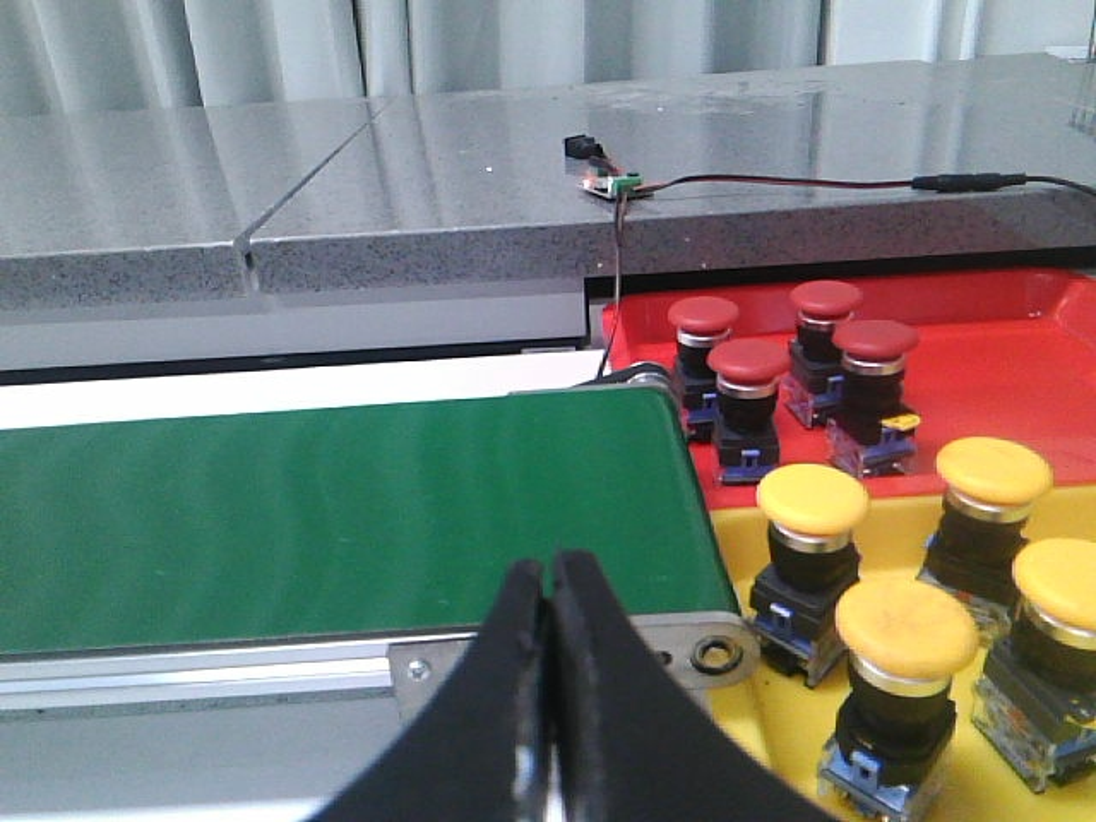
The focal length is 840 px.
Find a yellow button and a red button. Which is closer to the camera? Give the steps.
Yellow button: pixel (816, 500), depth ≈ 29.3 cm
Red button: pixel (697, 315), depth ≈ 44.1 cm
Comparison: 29.3 < 44.1
Answer: yellow button
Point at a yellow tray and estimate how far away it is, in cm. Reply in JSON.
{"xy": [781, 720], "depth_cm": 30.9}
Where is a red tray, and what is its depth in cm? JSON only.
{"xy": [1002, 363], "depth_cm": 52.8}
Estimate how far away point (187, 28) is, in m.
1.116
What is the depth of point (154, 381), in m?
0.601
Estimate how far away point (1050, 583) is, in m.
0.252
